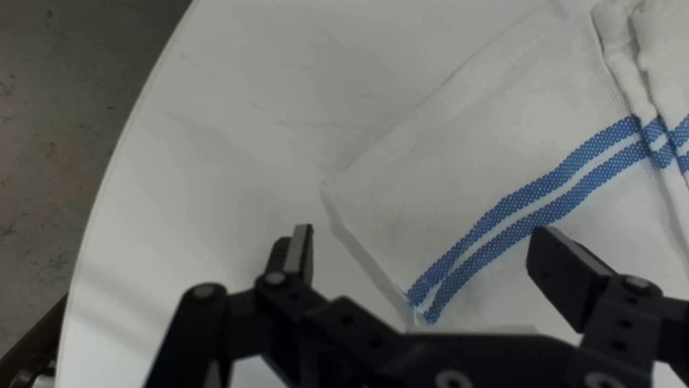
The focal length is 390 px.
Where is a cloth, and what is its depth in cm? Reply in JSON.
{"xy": [520, 154], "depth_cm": 18.5}
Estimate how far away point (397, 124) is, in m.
0.179
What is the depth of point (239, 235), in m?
0.181
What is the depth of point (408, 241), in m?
0.184
